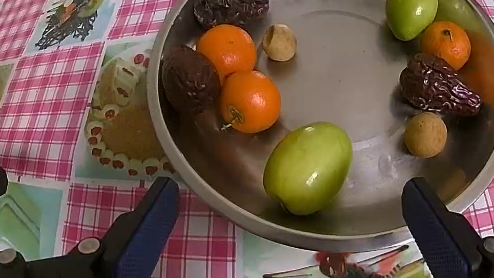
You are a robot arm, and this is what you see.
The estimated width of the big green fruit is 0.038 m.
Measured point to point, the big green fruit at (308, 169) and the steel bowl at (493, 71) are 0.140 m apart.
